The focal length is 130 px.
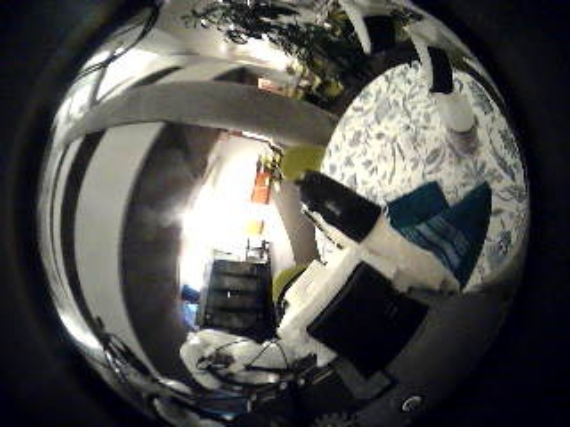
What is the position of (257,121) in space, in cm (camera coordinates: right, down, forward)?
(-30.2, -104.6, 140.7)

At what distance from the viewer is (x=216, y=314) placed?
108.58 inches

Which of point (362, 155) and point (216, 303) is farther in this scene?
point (216, 303)

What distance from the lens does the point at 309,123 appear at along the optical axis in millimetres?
1457

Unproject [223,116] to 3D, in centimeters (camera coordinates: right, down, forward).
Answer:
(-69.6, -110.1, 130.4)

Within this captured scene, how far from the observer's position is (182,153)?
1875 millimetres

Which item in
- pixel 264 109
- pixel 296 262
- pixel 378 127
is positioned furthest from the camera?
pixel 296 262

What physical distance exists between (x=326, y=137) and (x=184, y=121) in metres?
1.871

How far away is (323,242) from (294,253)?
7.887ft

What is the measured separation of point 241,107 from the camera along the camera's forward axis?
1.265 meters

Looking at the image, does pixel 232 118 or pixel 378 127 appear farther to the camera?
pixel 232 118

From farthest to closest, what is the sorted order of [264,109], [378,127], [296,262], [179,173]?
[296,262] > [179,173] > [264,109] > [378,127]

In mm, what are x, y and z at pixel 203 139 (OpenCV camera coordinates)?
(-1649, -1479, 2374)

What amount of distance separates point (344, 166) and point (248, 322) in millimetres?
4118

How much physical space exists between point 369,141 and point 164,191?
2518 mm

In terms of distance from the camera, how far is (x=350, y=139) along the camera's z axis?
545 mm

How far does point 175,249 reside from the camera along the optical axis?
7.449 ft

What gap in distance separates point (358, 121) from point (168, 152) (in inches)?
90.23

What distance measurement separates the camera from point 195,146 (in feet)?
7.088

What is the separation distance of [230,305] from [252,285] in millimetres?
834

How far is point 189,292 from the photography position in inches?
114.28

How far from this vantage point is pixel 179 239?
7.845ft

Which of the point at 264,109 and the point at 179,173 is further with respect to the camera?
the point at 179,173
